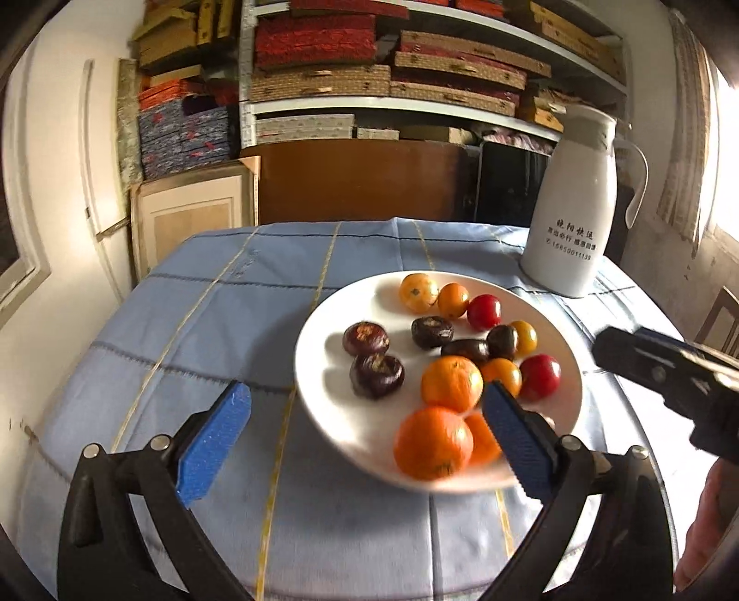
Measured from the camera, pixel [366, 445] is 7.0 in away.
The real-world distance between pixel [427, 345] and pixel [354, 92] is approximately 40.1 in.
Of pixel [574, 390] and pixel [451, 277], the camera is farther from pixel [451, 277].
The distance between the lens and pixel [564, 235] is 13.1 in.
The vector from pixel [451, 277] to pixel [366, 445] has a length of 8.9 in.
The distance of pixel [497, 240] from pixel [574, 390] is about 15.4 in.
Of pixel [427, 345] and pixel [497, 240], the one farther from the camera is pixel [497, 240].
